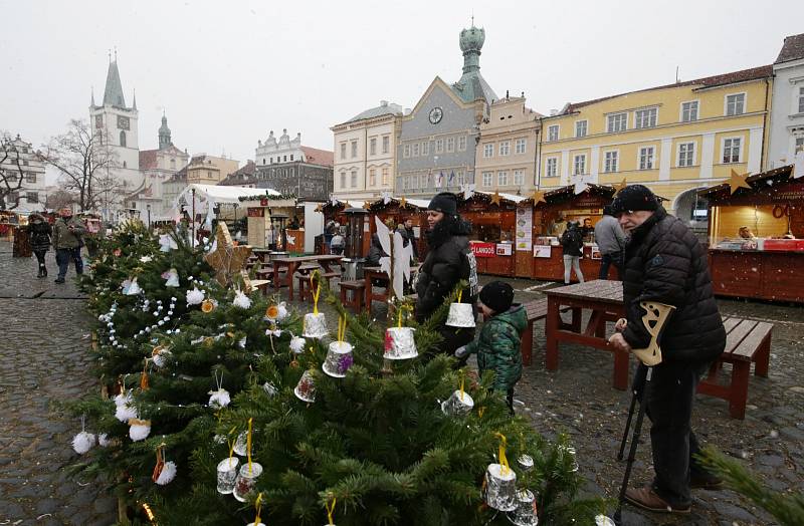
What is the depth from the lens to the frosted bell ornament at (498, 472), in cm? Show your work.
Opposite edges: (500, 433), (500, 511)
True size across the view ≈ 22.4 cm
Apparent size = 511 − 433 = 78 px
Focal length ≈ 450 px
Depth = focal length × true size / apparent size = 450 × 22.4 / 78 = 129.2 cm
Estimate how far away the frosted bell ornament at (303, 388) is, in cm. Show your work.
Opposite edges: (306, 370), (306, 402)
True size across the view ≈ 11.4 cm
Apparent size = 402 − 370 = 32 px
Depth = focal length × true size / apparent size = 450 × 11.4 / 32 = 160.3 cm
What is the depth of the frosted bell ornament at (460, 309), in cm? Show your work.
Opposite edges: (460, 291), (460, 328)
True size across the view ≈ 15.6 cm
Apparent size = 328 − 291 = 37 px
Depth = focal length × true size / apparent size = 450 × 15.6 / 37 = 189.7 cm
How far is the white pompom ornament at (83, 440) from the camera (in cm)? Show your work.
Opposite edges: (71, 442), (95, 442)
True size across the view ≈ 13.6 cm
Apparent size = 95 − 71 = 24 px
Depth = focal length × true size / apparent size = 450 × 13.6 / 24 = 255.0 cm
